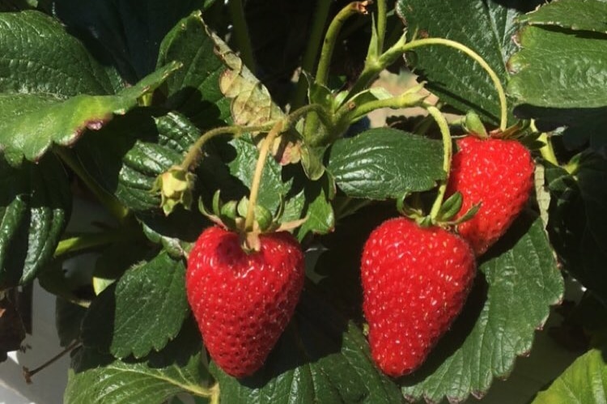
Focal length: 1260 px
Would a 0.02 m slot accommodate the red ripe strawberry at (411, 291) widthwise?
Nope.
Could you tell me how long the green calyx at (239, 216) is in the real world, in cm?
It's 3 cm long.
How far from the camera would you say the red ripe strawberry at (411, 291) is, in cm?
Approximately 39 cm.
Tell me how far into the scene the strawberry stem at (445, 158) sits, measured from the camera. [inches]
Around 15 in.
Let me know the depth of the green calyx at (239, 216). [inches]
That's 15 in.
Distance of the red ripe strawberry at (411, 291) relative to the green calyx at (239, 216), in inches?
2 in
